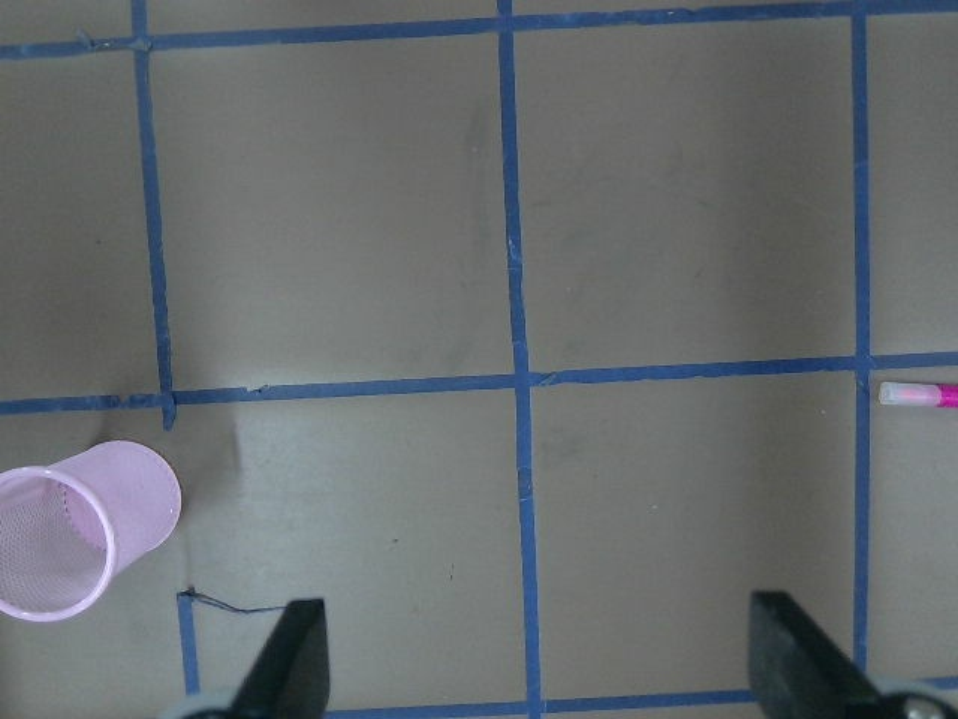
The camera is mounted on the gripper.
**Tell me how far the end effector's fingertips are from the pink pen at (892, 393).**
16.6 inches.

